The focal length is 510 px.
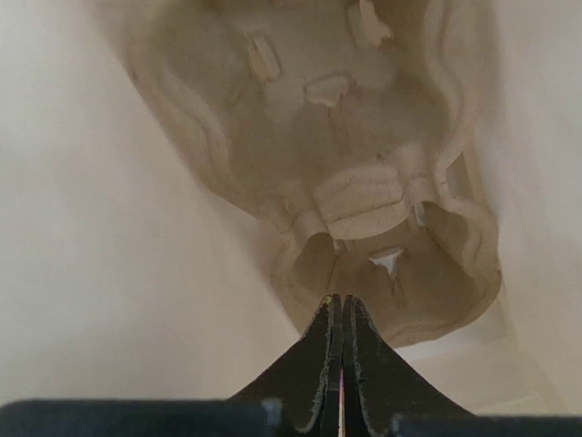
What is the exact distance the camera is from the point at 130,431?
0.033 meters

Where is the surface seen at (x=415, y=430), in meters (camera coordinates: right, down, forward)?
(0.008, 0.014, 0.031)

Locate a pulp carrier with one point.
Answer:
[356, 193]

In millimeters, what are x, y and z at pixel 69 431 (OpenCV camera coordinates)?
(-14, 14, 33)

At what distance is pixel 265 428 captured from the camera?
3.2 centimetres

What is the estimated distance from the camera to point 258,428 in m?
0.032

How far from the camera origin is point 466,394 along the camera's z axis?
30.1cm

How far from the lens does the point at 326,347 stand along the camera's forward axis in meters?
0.099

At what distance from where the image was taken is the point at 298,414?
0.221ft

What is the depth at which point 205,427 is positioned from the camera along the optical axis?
3.2cm

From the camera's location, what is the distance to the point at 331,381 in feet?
0.281
